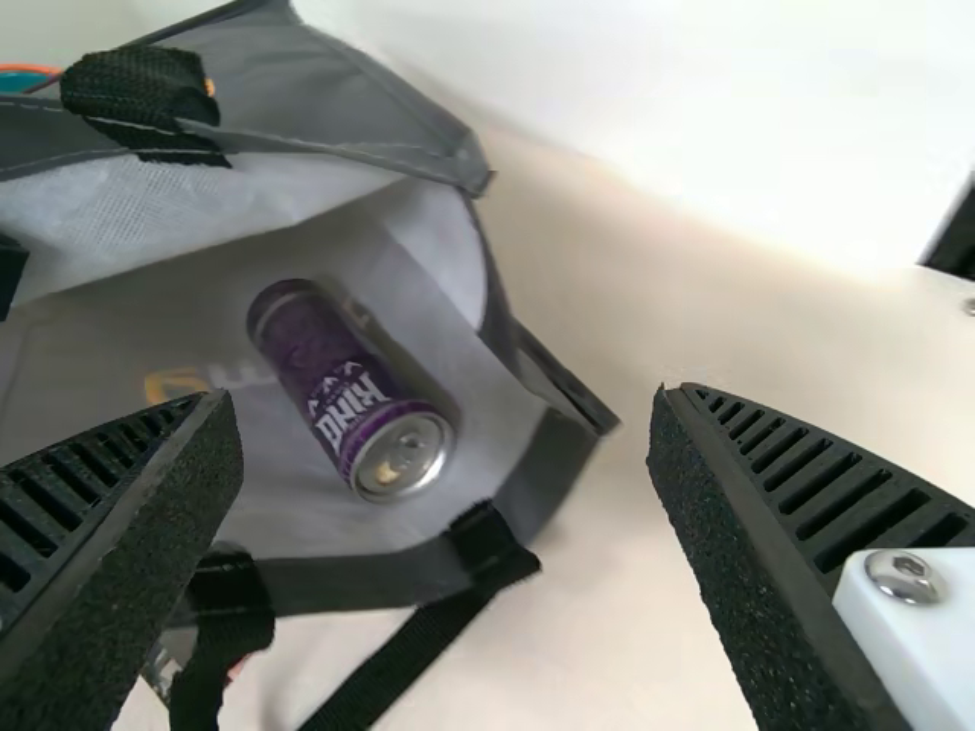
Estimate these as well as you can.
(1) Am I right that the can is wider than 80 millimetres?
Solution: No
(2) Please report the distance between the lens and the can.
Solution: 284 millimetres
